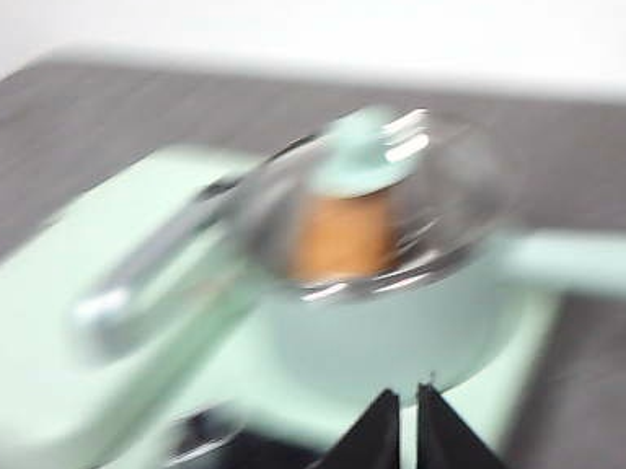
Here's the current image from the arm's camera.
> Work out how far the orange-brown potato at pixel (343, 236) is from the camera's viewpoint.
Close to 15 in.
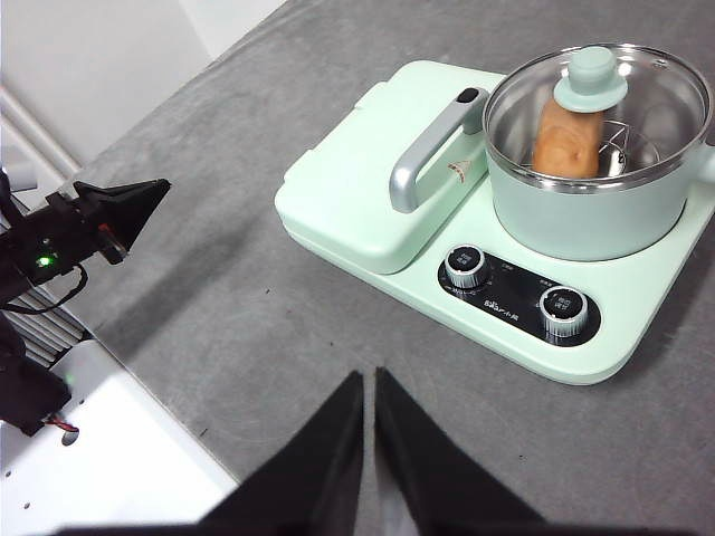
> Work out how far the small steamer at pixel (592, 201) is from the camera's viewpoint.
Close to 14 in.
